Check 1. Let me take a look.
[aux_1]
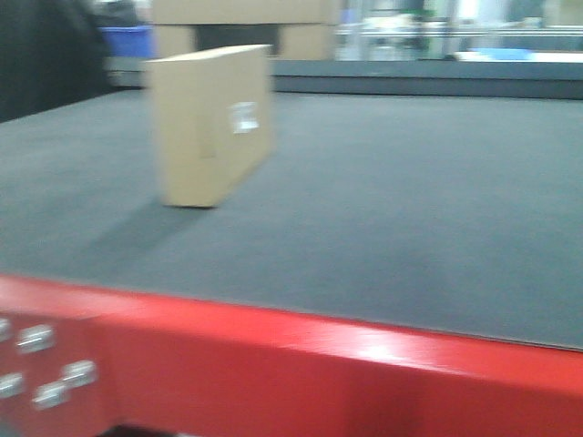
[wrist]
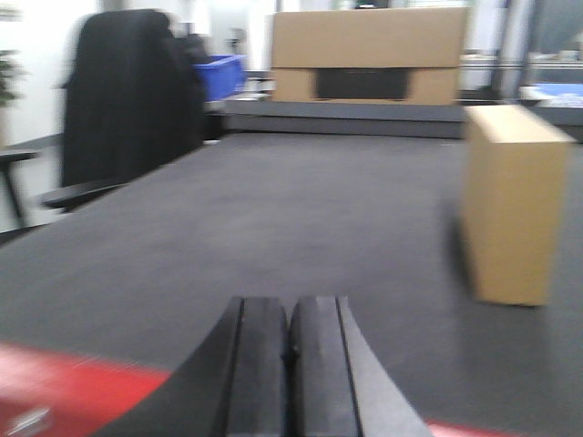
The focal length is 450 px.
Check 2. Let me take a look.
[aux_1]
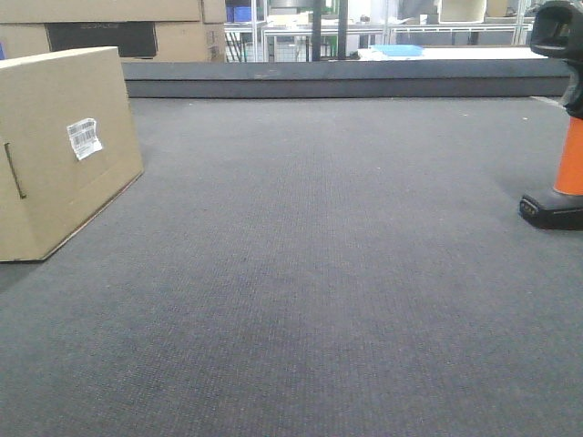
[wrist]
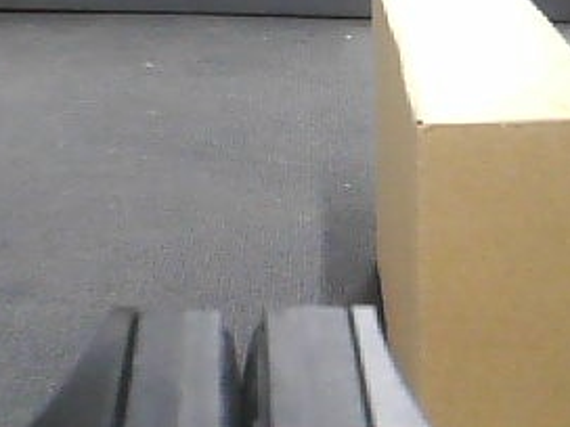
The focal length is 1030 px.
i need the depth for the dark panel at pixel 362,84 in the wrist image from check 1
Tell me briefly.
I'd estimate 116.7 centimetres.

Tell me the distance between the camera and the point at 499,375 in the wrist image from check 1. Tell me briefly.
Roughly 33.2 centimetres.

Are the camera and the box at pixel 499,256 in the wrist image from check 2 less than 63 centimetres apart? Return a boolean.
True

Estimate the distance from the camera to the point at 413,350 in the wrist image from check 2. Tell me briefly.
29.3 centimetres.

